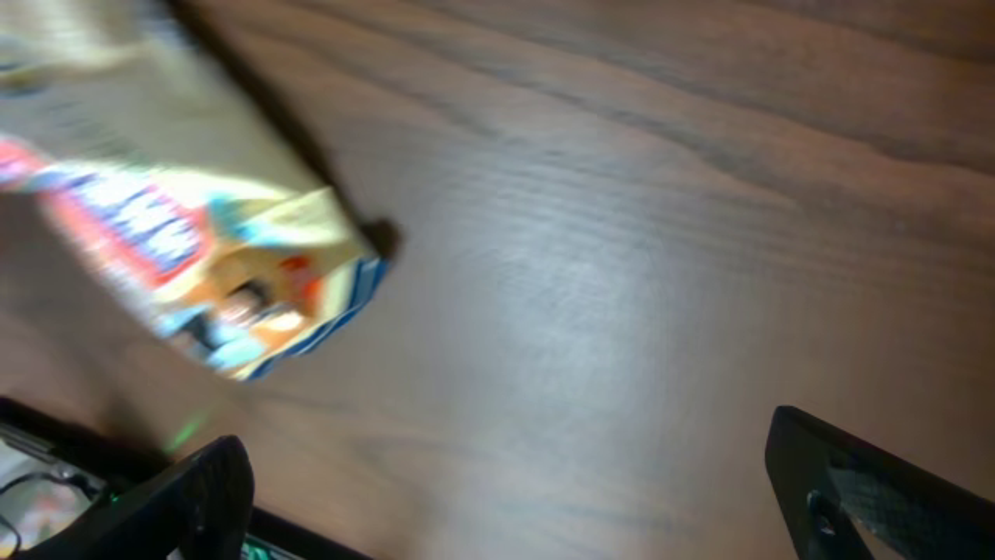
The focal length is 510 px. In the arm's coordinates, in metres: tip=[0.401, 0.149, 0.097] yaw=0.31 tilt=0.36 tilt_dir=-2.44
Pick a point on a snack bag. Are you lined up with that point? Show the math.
Snack bag: pixel (195, 215)
Spot straight below the gripper: (594, 226)
Gap right in the picture ≈ -0.152 m
Gap up in the picture ≈ -0.006 m (as if seen from straight overhead; perspective puts the point's pixel above the landing spot)
Picture right, in the arm's axes = (cos(yaw), sin(yaw)) = (cos(0.31), sin(0.31)) = (0.952, 0.305)
Picture up, in the arm's axes = (-sin(yaw), cos(yaw)) = (-0.305, 0.952)
Move = gap right * picture right + gap up * picture up = -0.152 * (0.952, 0.305) + (-0.006) * (-0.305, 0.952) = (-0.143, -0.052) m
Target = tip + move = (0.401, 0.149) + (-0.143, -0.052) = (0.258, 0.097) m
Distance to move = sqrt((-0.143)^2 + (-0.052)^2) = 0.152 m
Lined up (within 0.02 m)? 0.152 >= 0.02, so no
